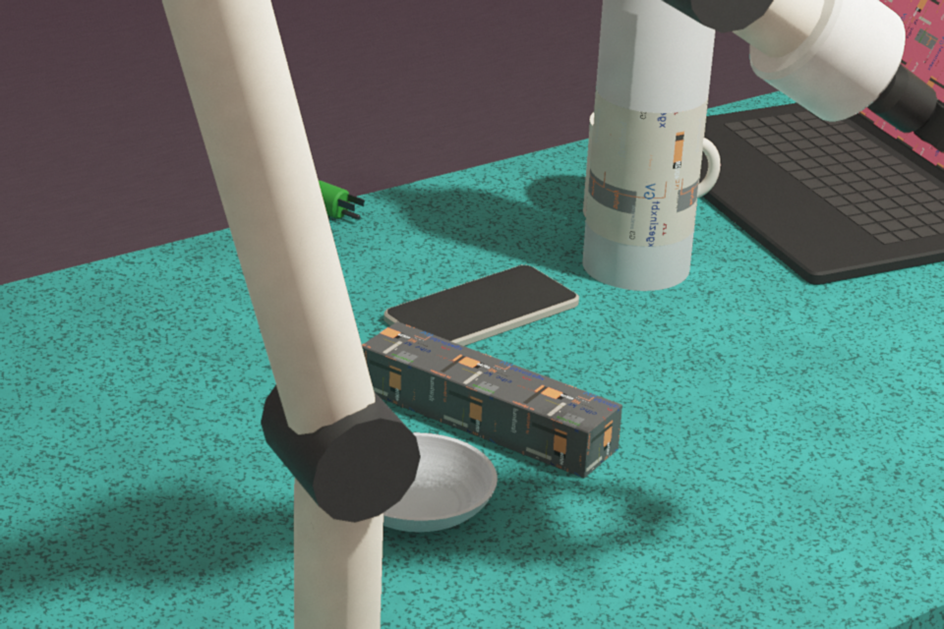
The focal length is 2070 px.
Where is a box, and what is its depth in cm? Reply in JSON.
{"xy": [494, 399], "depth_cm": 143.9}
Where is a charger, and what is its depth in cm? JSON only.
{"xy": [339, 201], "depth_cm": 174.2}
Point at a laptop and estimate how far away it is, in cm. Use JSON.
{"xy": [838, 175], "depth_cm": 184.8}
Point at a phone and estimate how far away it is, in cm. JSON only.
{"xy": [486, 306], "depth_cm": 161.5}
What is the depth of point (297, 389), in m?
1.061
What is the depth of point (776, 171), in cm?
185.2
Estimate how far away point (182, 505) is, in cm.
137.2
